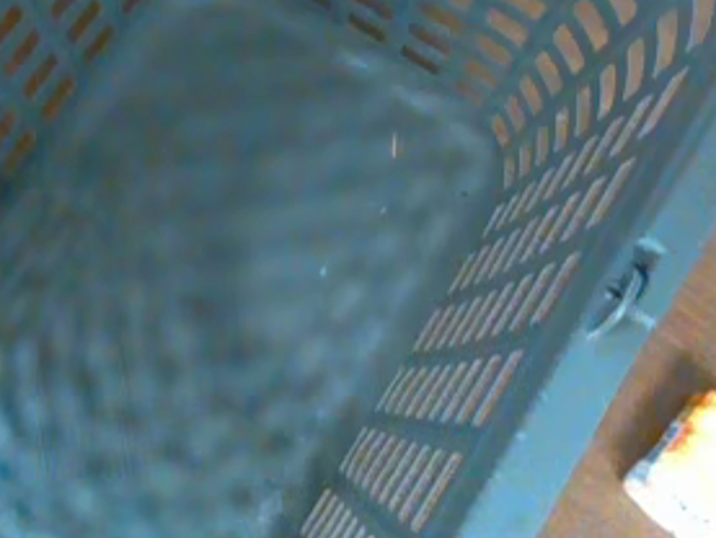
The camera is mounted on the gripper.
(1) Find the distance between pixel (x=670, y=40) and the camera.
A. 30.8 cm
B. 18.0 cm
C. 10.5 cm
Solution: A. 30.8 cm
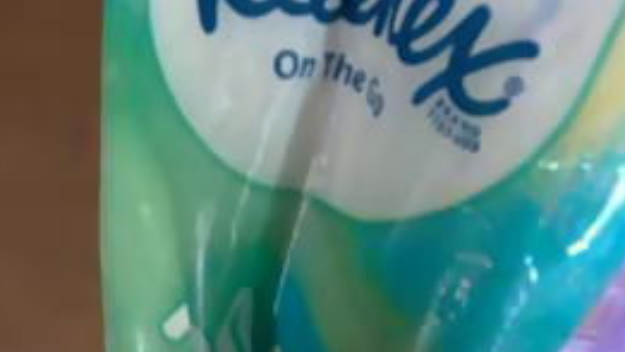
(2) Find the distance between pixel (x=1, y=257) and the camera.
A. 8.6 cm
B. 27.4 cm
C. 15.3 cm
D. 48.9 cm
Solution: B. 27.4 cm
